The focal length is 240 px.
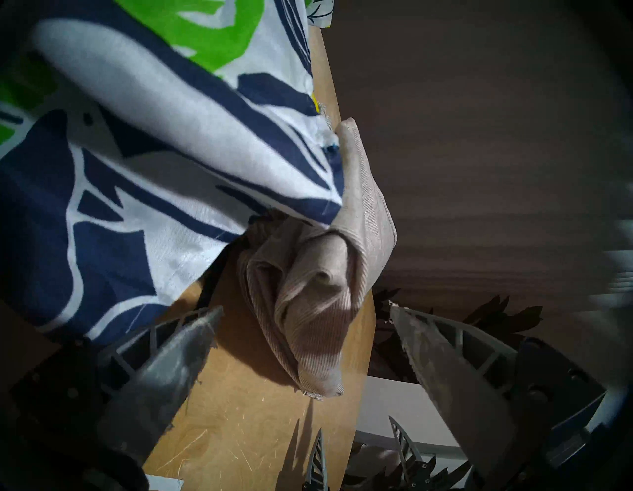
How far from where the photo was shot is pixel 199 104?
4.8 centimetres

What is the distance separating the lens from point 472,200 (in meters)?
0.94

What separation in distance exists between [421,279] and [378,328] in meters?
0.37

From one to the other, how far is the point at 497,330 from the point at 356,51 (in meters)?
1.38

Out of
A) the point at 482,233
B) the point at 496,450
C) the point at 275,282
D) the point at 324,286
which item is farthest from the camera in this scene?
the point at 482,233

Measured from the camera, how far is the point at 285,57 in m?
0.09

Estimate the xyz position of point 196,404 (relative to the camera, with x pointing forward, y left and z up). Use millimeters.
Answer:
(141, 74, -104)

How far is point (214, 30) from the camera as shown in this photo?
0.170 feet

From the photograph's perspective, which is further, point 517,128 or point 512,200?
point 512,200

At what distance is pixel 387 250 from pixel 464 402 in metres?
0.27

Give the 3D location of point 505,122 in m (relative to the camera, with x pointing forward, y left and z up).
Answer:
(0.712, -0.675, 0.422)

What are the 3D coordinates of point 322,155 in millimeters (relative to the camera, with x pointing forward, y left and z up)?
(82, -4, 31)

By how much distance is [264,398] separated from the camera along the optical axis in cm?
21.3

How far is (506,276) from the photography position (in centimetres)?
114.0

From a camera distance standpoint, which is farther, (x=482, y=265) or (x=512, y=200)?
(x=482, y=265)

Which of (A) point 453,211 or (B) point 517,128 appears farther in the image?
(A) point 453,211

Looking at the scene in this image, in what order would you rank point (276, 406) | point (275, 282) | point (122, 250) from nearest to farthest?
point (122, 250) → point (275, 282) → point (276, 406)

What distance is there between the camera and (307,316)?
0.369 ft

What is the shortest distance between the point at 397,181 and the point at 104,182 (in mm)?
1051

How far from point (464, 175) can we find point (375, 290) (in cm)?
86.0

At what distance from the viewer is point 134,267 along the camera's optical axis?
7.4 centimetres

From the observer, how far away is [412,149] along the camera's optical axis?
887 millimetres

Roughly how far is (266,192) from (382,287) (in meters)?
1.52
